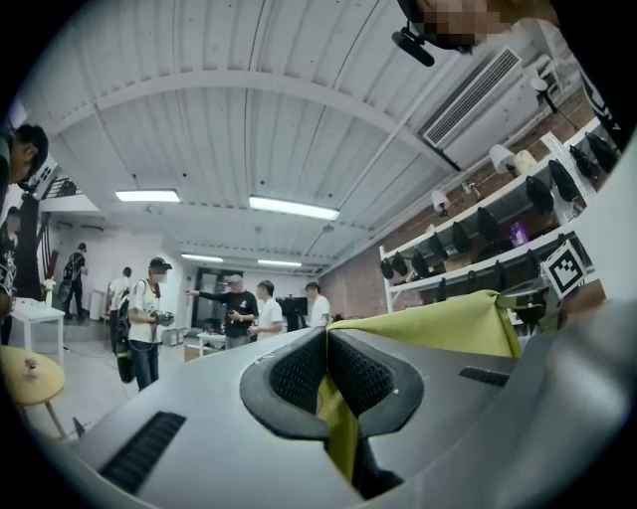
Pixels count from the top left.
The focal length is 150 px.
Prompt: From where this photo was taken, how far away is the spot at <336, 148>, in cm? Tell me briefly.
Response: Measured from the camera, the spot at <336, 148> is 149 cm away.

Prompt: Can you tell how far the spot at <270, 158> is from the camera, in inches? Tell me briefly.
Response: In camera coordinates, the spot at <270, 158> has a depth of 61 in.

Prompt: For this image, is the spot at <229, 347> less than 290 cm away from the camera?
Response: Yep.

